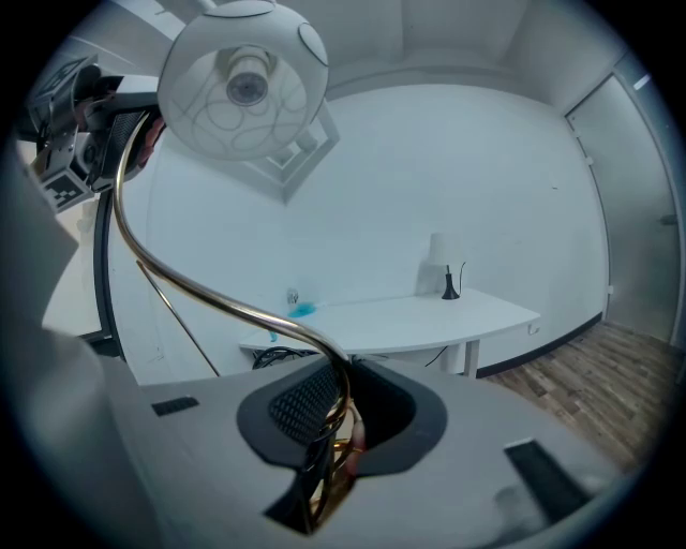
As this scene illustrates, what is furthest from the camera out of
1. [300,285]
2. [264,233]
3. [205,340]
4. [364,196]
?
[300,285]

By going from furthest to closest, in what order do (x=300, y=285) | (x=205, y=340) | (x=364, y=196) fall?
(x=300, y=285) > (x=364, y=196) > (x=205, y=340)

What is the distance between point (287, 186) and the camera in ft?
3.732

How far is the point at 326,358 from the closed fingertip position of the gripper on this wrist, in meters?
0.013

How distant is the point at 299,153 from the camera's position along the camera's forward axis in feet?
3.602

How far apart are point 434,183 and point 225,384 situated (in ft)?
4.085

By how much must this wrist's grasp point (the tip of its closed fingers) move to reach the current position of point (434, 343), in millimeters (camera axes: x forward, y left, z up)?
(313, -274, -154)

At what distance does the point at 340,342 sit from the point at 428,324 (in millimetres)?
333

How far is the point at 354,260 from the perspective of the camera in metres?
1.065

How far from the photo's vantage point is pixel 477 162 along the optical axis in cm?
81.0

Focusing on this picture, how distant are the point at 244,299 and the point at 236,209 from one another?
0.467m

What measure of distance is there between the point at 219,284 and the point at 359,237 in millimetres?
832

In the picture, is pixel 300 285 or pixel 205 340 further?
pixel 300 285

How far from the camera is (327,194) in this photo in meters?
1.072

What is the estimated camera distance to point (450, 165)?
863mm

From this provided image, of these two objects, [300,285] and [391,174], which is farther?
[300,285]

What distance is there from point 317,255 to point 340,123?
3.513 feet

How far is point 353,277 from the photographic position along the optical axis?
3.527 ft

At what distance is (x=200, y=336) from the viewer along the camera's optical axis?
45.6 cm

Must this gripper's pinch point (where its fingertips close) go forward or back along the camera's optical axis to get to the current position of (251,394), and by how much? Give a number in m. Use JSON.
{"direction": "back", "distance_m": 0.055}

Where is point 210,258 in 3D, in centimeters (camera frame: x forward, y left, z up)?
(56.8, 56.1, 6.2)

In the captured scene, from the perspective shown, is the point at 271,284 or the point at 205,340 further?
the point at 271,284

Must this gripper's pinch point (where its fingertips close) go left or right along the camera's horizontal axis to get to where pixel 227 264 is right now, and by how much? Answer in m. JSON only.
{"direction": "left", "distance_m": 0.527}

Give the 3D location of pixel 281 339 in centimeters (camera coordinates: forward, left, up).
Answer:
(62.0, 26.0, -27.3)

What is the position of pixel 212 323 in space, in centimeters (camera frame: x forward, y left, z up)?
(51.5, 51.0, -19.3)

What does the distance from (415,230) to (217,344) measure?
1.191 m

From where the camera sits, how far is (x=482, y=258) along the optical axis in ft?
2.850
